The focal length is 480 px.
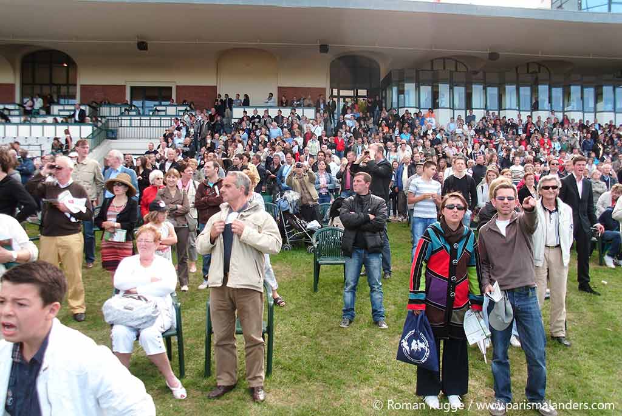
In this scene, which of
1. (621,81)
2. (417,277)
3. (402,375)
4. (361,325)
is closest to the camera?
(417,277)

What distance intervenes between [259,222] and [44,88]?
1047 inches

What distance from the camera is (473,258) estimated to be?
4066 mm

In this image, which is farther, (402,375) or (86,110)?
(86,110)

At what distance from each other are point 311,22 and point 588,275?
1779 cm

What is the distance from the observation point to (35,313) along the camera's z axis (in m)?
1.99

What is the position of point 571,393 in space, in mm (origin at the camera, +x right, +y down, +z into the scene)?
(2488, 1770, 4531)

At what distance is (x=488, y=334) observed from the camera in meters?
3.84

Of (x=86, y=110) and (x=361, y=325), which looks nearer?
(x=361, y=325)

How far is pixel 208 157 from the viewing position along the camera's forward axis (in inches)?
369

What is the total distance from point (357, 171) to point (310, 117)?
14.9 metres

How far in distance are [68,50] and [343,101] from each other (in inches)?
581

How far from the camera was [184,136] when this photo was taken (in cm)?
1870

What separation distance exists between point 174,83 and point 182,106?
9.30ft

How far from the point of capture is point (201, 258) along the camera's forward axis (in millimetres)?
8789

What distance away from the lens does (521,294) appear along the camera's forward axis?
13.3 ft

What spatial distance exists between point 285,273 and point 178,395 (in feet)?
12.4

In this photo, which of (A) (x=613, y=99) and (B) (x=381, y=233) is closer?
(B) (x=381, y=233)

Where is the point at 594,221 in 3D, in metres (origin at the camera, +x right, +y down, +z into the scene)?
(4.20, 0.19, 7.03)

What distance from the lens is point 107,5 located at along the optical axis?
766 inches

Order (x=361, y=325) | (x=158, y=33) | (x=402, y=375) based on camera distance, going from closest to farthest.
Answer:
(x=402, y=375), (x=361, y=325), (x=158, y=33)

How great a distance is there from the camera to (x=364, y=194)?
5945 mm

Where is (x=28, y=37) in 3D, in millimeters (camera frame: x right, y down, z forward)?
(-13694, -8270, 23062)
